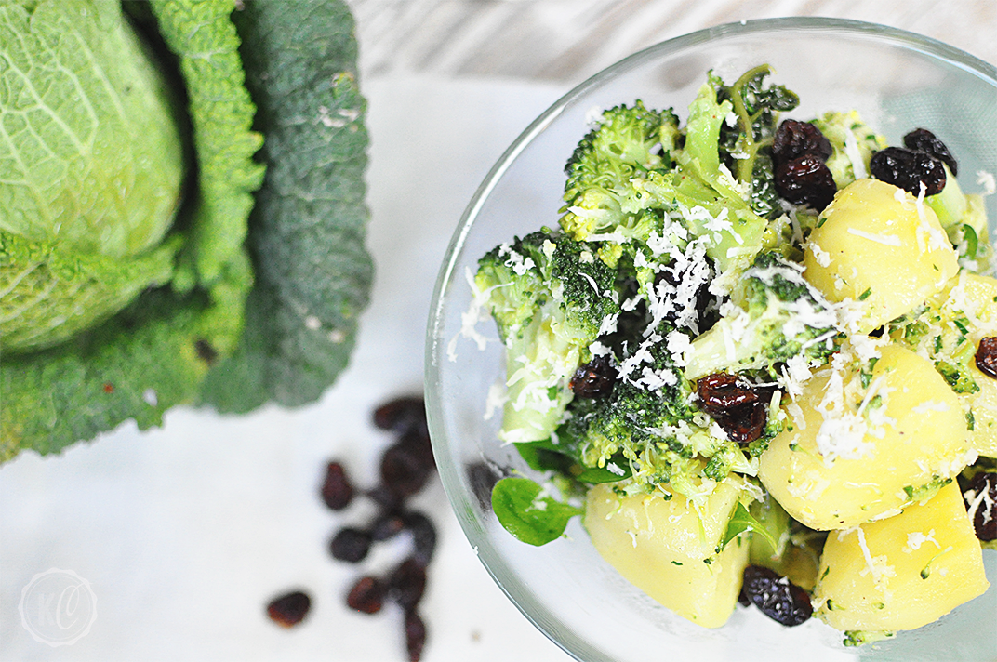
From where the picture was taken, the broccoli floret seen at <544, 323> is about 21.5 centimeters away.
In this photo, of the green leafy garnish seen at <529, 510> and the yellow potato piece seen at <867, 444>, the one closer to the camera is the yellow potato piece.
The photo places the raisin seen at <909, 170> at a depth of 21.0 centimeters.
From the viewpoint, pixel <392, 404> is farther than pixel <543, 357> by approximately 7.8 centimeters.
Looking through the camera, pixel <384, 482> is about 28.8 centimeters away.
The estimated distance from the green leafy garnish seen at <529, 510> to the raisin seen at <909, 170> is 10.1 centimeters.
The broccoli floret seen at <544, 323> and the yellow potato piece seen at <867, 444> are 6.5 centimeters apart.
